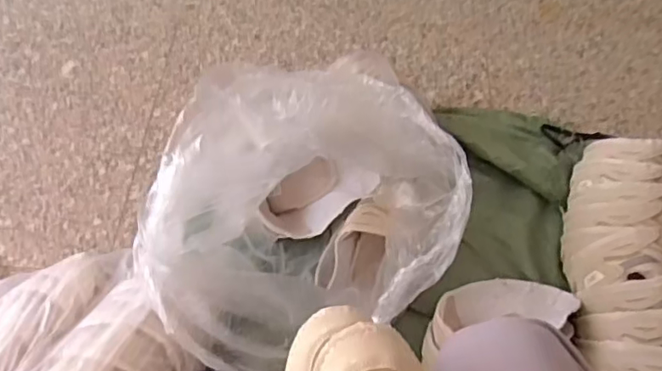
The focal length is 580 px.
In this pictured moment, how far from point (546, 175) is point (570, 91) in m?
0.23

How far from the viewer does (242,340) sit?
671 mm

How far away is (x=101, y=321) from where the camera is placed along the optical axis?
668mm

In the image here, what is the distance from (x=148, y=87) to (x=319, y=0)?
0.38 meters

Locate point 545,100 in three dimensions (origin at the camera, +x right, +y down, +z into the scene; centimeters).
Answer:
(38.5, -15.3, 104.0)

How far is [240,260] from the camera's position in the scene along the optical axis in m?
0.67

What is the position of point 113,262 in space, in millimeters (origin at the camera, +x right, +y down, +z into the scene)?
(-301, 107, 801)

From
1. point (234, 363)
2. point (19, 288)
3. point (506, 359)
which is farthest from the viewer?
point (19, 288)

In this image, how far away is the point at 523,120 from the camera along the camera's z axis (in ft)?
3.23

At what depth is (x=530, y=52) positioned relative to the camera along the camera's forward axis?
3.581 feet

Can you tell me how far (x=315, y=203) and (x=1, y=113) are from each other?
0.63 metres

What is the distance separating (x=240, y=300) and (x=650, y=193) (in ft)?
1.85

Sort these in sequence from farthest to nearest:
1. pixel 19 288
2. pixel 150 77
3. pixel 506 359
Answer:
1. pixel 150 77
2. pixel 19 288
3. pixel 506 359

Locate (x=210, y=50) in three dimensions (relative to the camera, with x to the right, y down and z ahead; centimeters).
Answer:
(-23.0, -25.8, 110.5)

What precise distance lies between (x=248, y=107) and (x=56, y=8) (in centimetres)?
73.6

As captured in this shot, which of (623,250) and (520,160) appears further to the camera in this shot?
(520,160)

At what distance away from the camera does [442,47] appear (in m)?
1.10

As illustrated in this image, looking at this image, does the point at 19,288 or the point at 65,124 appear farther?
the point at 65,124

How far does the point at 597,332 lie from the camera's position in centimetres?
75.0

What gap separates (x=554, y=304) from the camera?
0.81m

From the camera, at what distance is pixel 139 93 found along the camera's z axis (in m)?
1.06

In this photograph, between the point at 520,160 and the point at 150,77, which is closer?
the point at 520,160

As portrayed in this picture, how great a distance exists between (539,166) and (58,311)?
0.72 metres
